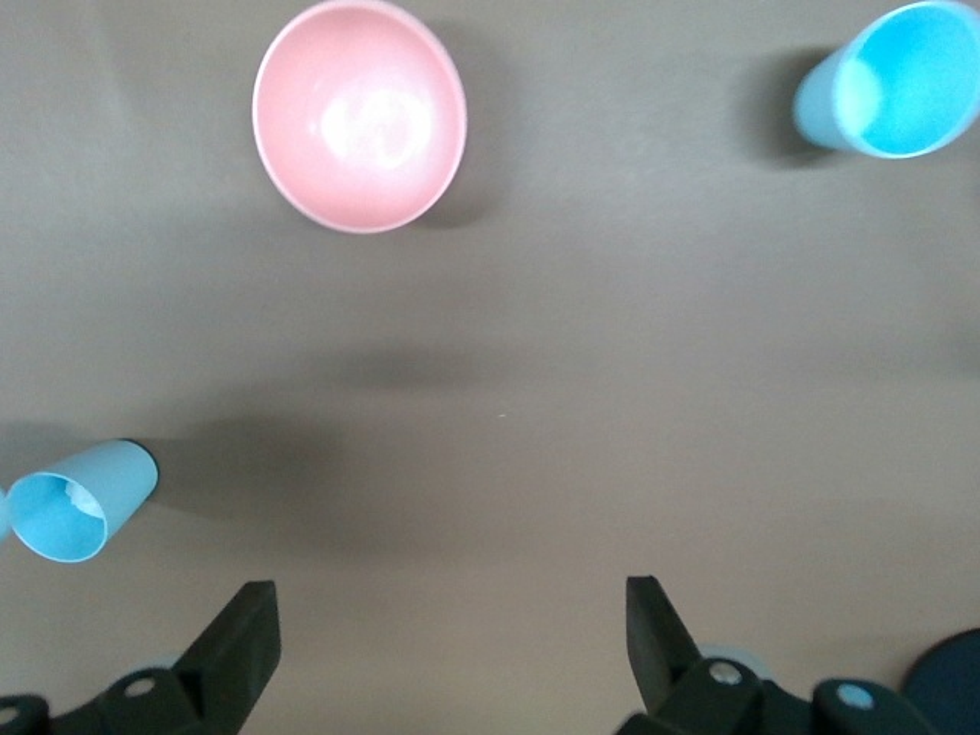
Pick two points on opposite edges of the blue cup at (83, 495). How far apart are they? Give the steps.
True span ≈ 7.4 cm
Opposite edges: (67, 458), (105, 543)
Span in the image = √((105 - 67)² + (543 - 458)²) = 93 px
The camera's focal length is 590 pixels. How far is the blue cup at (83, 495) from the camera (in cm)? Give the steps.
Distance from the camera = focal length · true span / span in the image = 590 · 7.4 / 93 = 46.9 cm
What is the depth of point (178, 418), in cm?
49.7
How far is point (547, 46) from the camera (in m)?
0.391
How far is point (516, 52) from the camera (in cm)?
39.3
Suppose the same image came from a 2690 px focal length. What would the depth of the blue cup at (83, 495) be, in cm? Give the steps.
Distance from the camera = focal length · true span / span in the image = 2690 · 7.4 / 93 = 214.0 cm
